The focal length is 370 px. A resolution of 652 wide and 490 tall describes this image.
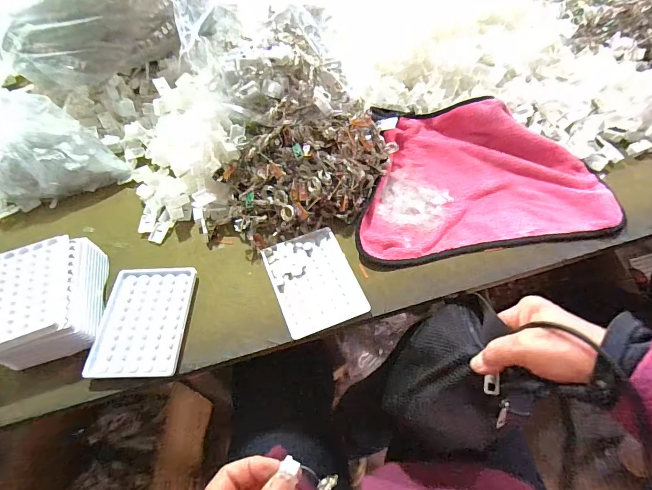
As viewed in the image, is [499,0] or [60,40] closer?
[60,40]

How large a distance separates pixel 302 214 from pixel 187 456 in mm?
769

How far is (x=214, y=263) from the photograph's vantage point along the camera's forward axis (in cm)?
46.6

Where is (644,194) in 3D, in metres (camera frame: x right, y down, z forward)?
(0.436, -0.069, 0.505)

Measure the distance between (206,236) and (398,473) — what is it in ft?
1.263

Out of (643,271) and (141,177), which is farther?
(643,271)

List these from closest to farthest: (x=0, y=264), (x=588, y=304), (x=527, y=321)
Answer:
(x=527, y=321) → (x=0, y=264) → (x=588, y=304)

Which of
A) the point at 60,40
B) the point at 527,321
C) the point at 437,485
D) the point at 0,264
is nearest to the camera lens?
the point at 527,321

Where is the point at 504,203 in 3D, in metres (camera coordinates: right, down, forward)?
(0.243, -0.057, 0.501)

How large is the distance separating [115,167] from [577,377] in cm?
59.3

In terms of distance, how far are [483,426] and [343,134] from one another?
40.3 centimetres

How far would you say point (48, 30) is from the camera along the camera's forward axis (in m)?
0.517

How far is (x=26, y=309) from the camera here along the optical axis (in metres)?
0.376

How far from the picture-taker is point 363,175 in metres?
0.484

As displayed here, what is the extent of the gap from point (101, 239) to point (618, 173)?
724mm

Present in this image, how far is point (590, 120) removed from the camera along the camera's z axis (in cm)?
55.8

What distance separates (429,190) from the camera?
51.0cm

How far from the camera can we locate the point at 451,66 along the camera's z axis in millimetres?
583

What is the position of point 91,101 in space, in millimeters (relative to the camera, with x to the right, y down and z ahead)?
(-383, -233, 602)

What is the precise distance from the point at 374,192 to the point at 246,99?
20.9cm

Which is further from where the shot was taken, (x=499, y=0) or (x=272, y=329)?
(x=499, y=0)

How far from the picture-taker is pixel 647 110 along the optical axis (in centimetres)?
53.1

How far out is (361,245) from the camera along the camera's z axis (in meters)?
0.461
